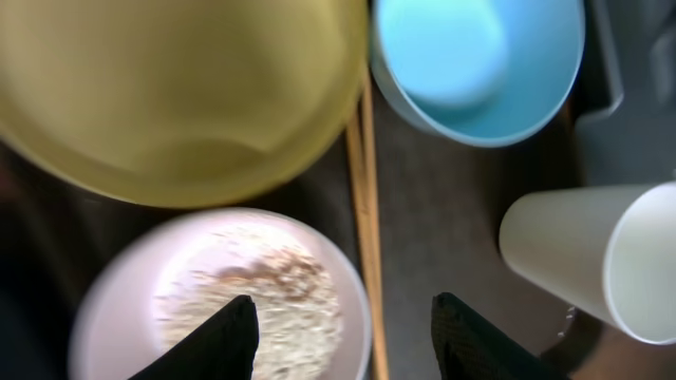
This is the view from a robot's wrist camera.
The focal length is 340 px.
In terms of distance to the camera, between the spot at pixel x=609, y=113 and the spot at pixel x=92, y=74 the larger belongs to the spot at pixel x=609, y=113.
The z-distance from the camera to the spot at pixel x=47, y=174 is 16.7 centimeters.
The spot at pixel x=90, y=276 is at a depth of 17.3 centimeters.
